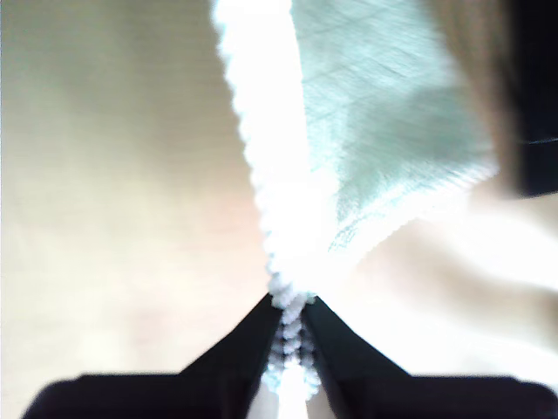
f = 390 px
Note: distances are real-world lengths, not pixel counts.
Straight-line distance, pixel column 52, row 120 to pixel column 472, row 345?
34.1 cm
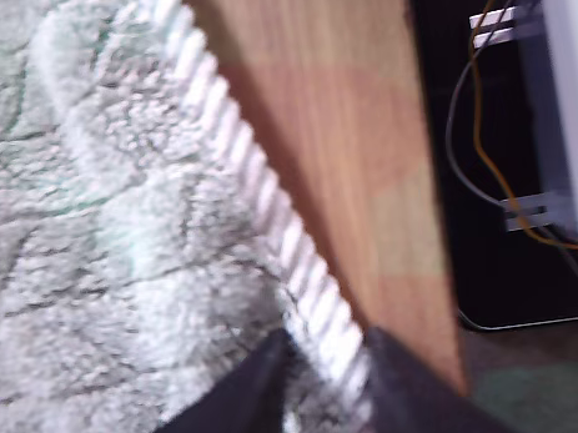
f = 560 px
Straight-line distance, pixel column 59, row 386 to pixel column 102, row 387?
1.1 cm
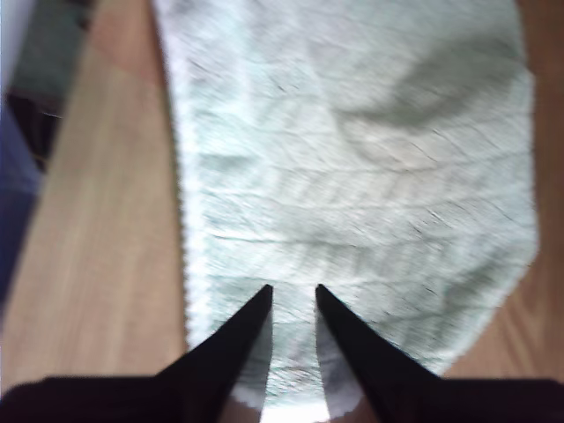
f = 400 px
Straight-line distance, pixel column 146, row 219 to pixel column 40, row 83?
8.3 cm
